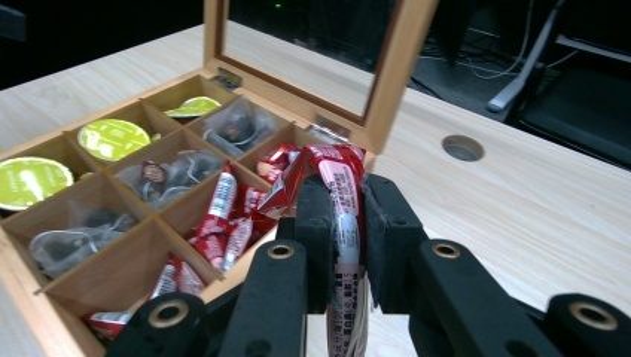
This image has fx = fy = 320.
Between the spot at (188,92) and the red sachet at (343,216), the more distant from the lens is the spot at (188,92).
The spot at (72,289) appears at a camera distance of 18.9 centimetres.
From where the picture was taken, the spot at (100,142) is about 27.4 centimetres away.
The spot at (527,220) has a depth from the camera of 31.3 centimetres.
The vector from the spot at (100,142) to the red sachet at (343,216) has a length of 27.3 centimetres.
From the lens, the spot at (240,84) is about 33.1 centimetres away.
The spot at (253,54) is at a depth of 33.2 centimetres.
